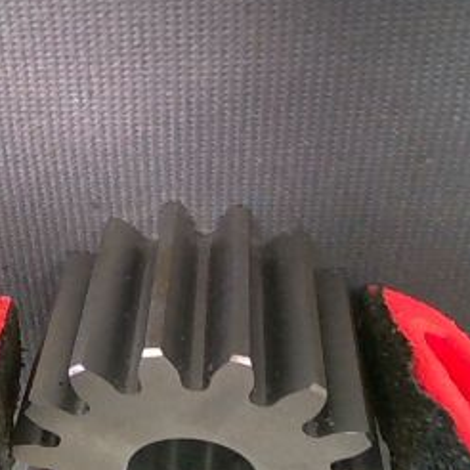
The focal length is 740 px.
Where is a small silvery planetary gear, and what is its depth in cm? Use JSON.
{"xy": [193, 423], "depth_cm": 7.8}
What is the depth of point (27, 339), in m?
0.11
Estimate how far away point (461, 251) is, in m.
0.09
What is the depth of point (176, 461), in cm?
9.1
